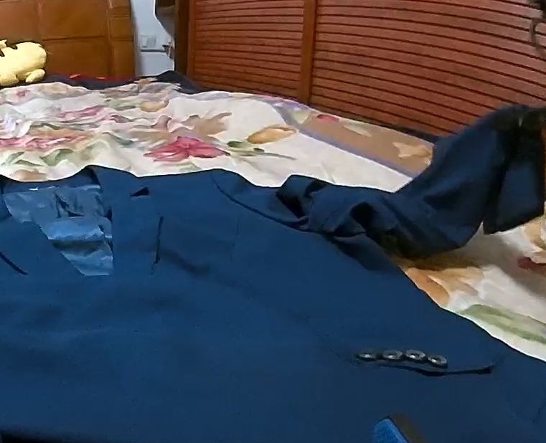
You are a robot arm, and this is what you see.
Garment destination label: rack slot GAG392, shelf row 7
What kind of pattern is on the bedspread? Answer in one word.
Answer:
floral
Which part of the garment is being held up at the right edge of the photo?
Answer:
a sleeve
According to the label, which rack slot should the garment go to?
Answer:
GAG392
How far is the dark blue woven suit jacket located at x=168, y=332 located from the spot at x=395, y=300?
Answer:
176 mm
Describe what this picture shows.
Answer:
A dark blue suit jacket is spread out on a bed with a flower-patterned cover, with one sleeve lifted at the right, a yellow plush toy at the far left and slatted reddish-brown wood panels behind.
